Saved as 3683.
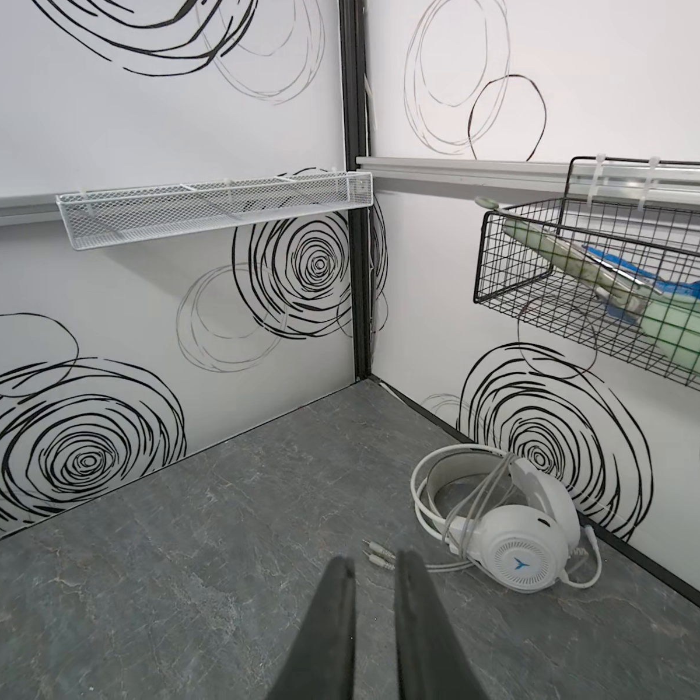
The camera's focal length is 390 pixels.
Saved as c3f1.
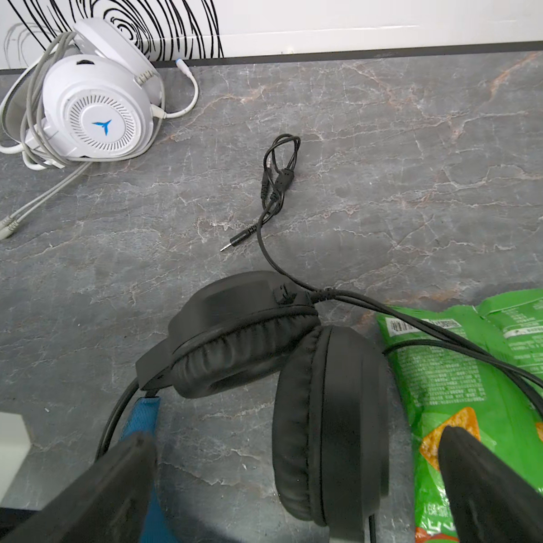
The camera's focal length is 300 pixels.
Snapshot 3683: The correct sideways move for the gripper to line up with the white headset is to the right.
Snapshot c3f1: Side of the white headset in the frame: left.
